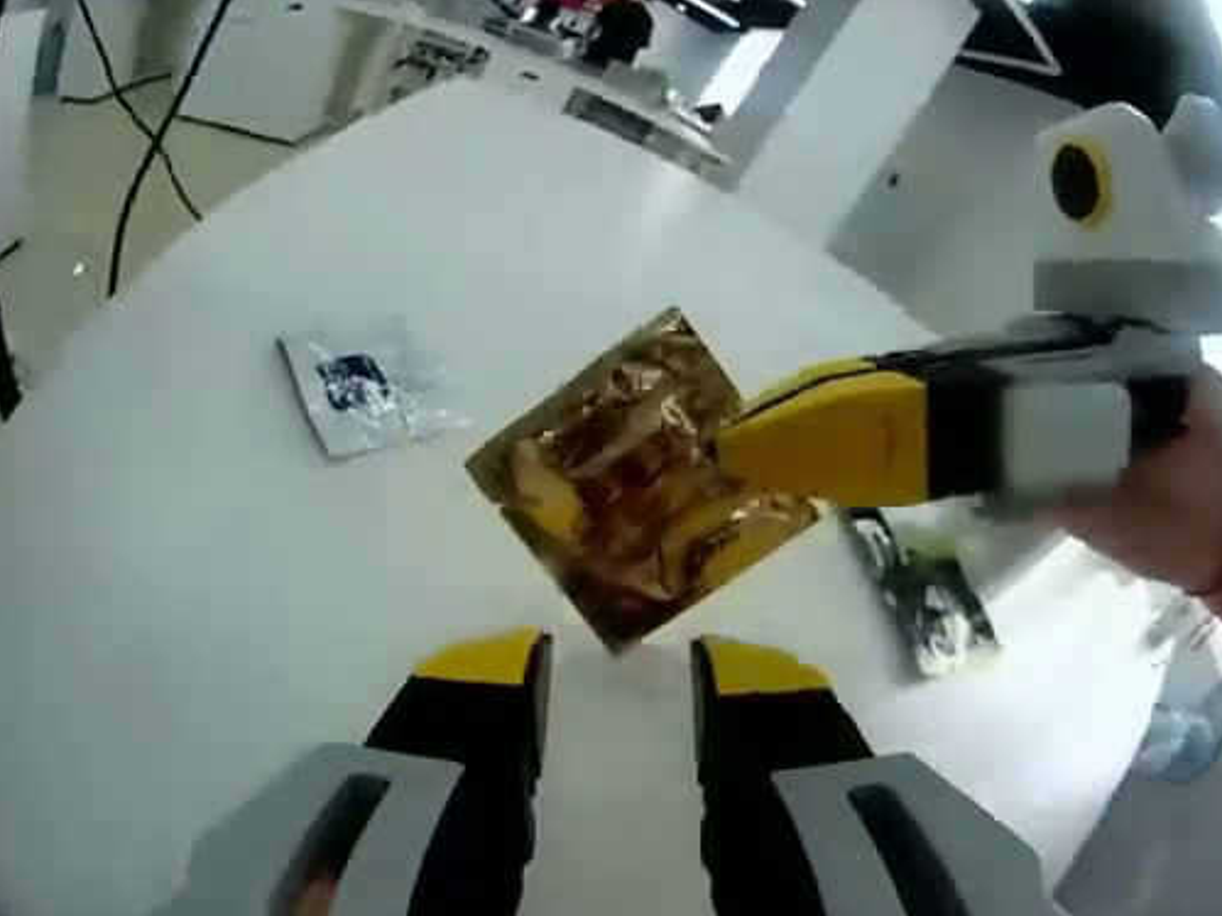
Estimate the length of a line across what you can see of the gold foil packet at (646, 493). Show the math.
Real size ~ 6.1 cm
Endpoints: (569, 383), (712, 588)
Size in pixels = sqrt((712 - 569)**2 + (588 - 383)**2) = 250 px
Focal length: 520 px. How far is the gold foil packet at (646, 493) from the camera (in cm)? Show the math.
Depth = focal length * real size / size in pixels = 520 * 6.1 / 250 = 12.7 cm
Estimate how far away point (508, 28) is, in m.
2.930
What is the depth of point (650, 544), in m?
0.120
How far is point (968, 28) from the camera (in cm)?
185.6
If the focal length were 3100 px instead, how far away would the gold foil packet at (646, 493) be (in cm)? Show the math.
Depth = focal length * real size / size in pixels = 3100 * 6.1 / 250 = 75.6 cm
